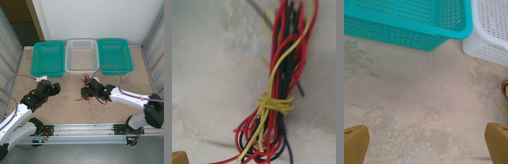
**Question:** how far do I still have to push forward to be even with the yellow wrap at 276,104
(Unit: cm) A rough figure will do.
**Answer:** Estimated 7 cm.

